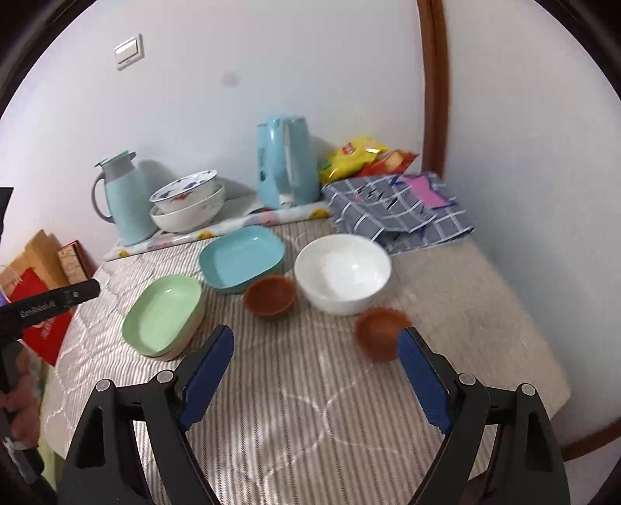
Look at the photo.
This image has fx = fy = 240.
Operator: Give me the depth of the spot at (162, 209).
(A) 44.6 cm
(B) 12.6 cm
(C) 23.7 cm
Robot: A
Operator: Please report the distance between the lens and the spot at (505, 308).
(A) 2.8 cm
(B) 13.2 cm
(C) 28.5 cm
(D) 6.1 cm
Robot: C
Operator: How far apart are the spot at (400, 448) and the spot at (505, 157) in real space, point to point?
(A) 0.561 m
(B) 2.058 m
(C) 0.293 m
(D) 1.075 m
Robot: A
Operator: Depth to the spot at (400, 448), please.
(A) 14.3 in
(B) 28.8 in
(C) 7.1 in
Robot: C
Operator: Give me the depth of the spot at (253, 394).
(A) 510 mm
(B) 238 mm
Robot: B
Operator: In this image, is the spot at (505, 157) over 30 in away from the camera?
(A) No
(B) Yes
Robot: A
